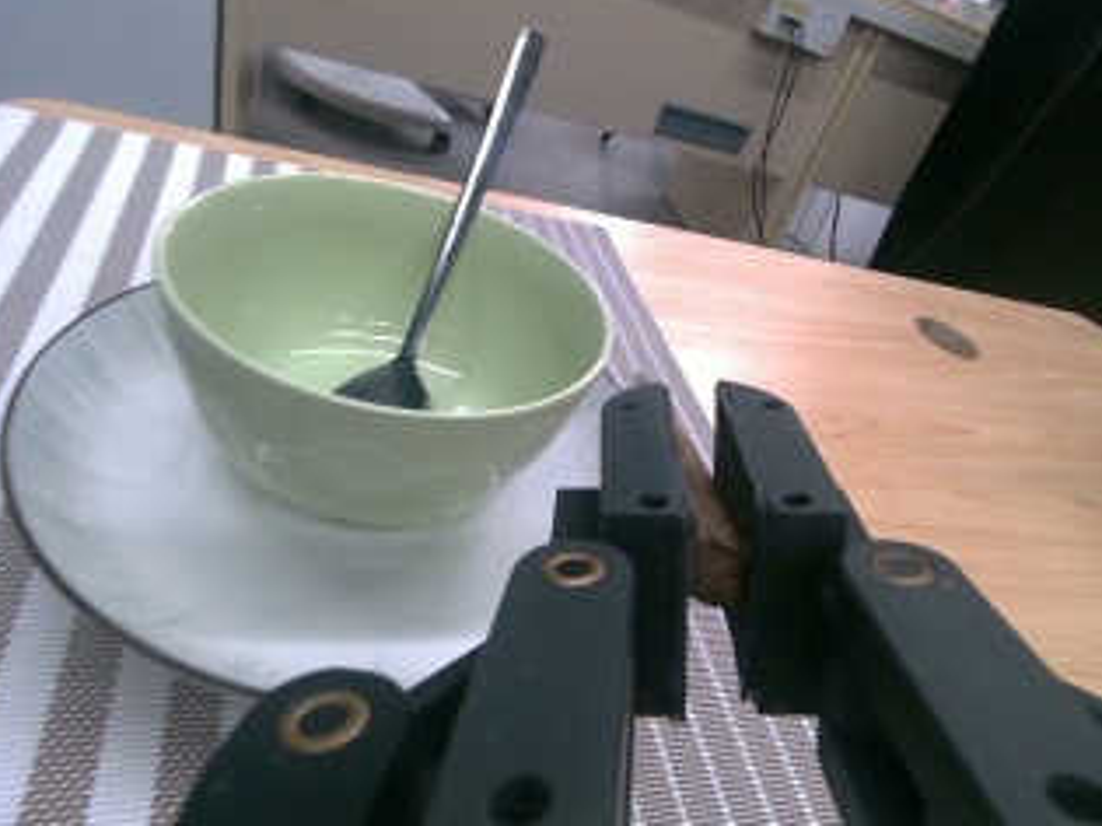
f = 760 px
1. With the gripper opened to 0.06 m, will the pale green bowl fit between the fingers?
[A] No
[B] Yes
[A] No
2. Work out how far the white plate at (264,593) is from the metal spoon at (386,386).
[A] 0.066 m
[B] 0.123 m
[A] 0.066 m
